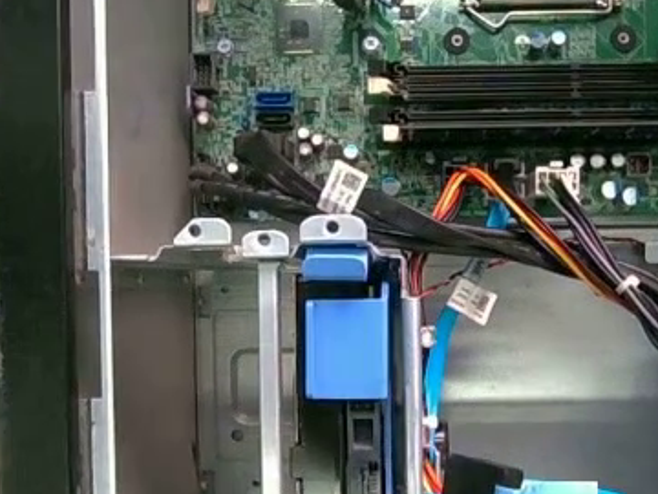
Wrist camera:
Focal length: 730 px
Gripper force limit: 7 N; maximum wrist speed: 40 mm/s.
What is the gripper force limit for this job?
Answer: 7 N
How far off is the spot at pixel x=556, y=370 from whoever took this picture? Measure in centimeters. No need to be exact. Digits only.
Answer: 33
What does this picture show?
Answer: It shows the inside of an opened desktop computer, with a green circuit board at the top, bundled cables across the middle, and a metal bay holding a blue plastic piece below.
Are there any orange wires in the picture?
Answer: Yes, there are.
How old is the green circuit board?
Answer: Can't tell from the photo.
